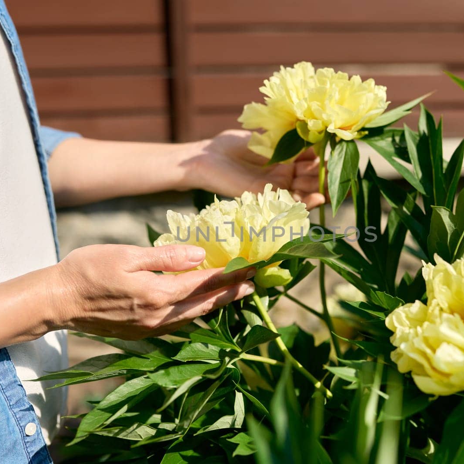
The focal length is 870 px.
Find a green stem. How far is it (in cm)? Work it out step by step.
Position in the image: (322, 266)
Endpoints: (320, 143), (336, 356)
Apparent span = sqrt((336 - 320)^2 + (356 - 143)^2) = 214 px
Actual span ≈ 21.0 cm
Depth = focal length * actual span / apparent span = 870 * 21.0 / 214 = 85.4 cm
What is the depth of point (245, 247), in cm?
75.9
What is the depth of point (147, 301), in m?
0.753
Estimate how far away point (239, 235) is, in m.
0.754
